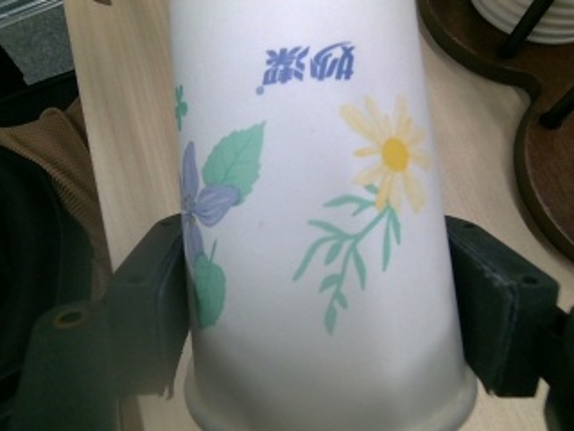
How do the spot at (92, 245) and the spot at (549, 79) compare, which is closer to the camera?
Answer: Comparing how far the spot at (92, 245) and the spot at (549, 79) are from the camera, the nearer is the spot at (549, 79).
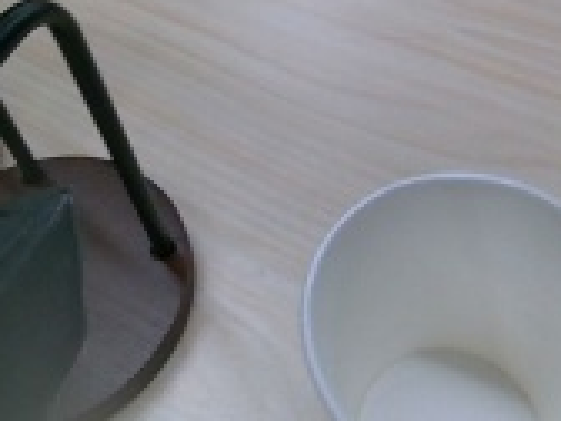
How do the spot at (399, 302) and the spot at (118, 255) compare, which is closer to the camera?
Answer: Comparing how far the spot at (399, 302) and the spot at (118, 255) are from the camera, the nearer is the spot at (399, 302).
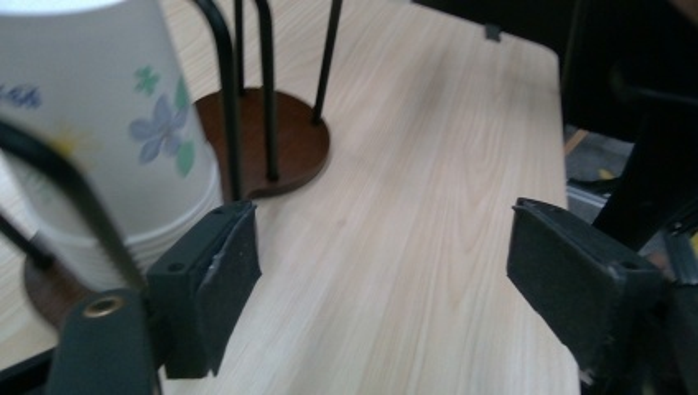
How do the spot at (41, 37) and the spot at (511, 183) compare, which is closer to the camera?
Answer: Comparing how far the spot at (41, 37) and the spot at (511, 183) are from the camera, the nearer is the spot at (41, 37).
